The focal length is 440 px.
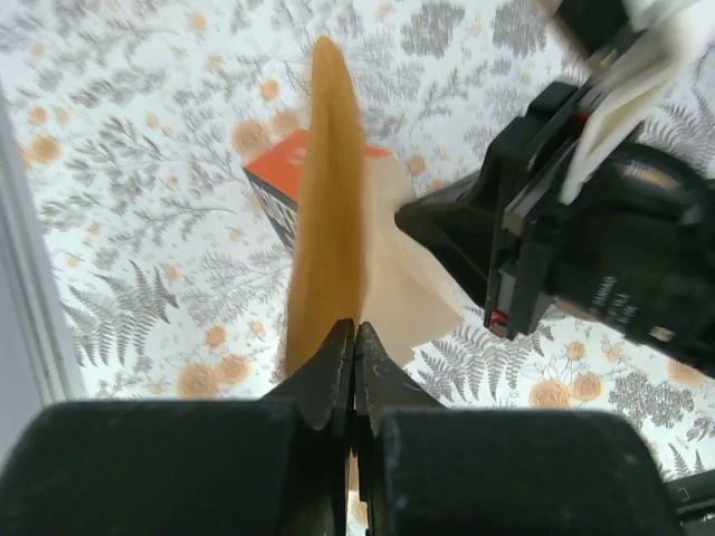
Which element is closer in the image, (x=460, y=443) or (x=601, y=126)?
(x=460, y=443)

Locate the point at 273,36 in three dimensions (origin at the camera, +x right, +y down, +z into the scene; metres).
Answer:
(-0.091, -0.249, 0.457)

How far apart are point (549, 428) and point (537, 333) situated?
450mm

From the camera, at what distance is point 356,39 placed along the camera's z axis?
0.454 m

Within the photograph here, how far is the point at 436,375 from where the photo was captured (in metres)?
0.449

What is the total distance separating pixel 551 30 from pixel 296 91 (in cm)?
27.3

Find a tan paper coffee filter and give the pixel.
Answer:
(327, 211)

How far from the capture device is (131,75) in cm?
46.1

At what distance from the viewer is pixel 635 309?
15.1 cm

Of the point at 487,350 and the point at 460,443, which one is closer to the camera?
the point at 460,443

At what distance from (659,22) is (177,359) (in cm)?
46.7

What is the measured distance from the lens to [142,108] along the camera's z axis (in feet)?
1.510

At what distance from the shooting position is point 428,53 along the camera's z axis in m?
0.452

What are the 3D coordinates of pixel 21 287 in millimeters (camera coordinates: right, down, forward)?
(-380, 17, 485)

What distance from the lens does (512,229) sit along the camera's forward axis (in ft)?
0.474

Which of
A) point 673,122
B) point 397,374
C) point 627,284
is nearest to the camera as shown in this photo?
point 397,374

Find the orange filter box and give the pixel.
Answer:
(273, 176)

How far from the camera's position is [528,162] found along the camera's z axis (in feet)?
0.468

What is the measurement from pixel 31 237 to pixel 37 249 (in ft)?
0.050
